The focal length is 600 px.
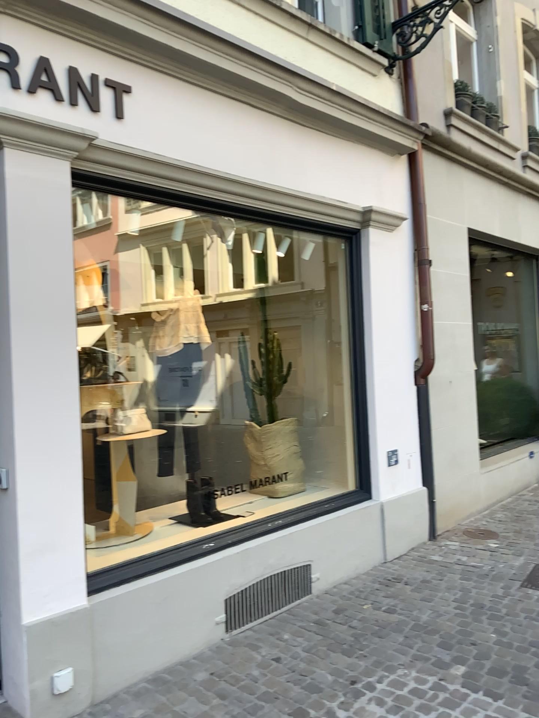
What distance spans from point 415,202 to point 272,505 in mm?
2659

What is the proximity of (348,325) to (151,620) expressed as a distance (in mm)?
2542

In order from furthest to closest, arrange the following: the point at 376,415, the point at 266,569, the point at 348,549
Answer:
the point at 376,415 → the point at 348,549 → the point at 266,569

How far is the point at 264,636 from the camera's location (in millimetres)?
3307

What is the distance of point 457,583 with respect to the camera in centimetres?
396

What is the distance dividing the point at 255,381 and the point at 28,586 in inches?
99.4

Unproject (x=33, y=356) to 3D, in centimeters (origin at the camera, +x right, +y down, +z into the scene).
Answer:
(-104, 0, 263)

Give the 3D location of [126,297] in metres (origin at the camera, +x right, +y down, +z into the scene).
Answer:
(-1.03, -0.42, 4.26)

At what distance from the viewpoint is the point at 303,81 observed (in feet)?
12.2

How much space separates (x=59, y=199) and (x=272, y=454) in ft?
8.78

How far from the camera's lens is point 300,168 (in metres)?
3.98

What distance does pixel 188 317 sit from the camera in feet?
13.0

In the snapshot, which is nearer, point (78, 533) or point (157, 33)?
point (78, 533)

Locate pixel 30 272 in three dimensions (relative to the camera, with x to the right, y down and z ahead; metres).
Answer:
(-1.05, -0.37, 2.63)

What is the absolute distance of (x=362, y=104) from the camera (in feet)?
13.7

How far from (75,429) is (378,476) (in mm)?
2504

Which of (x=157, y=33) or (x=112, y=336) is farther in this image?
(x=112, y=336)

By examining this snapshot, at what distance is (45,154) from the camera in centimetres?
268

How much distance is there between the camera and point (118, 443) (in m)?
3.71

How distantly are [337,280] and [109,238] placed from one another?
187cm

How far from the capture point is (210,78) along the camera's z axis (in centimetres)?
337

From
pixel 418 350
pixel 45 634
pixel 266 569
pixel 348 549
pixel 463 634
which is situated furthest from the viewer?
pixel 418 350

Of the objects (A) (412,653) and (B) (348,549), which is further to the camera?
(B) (348,549)
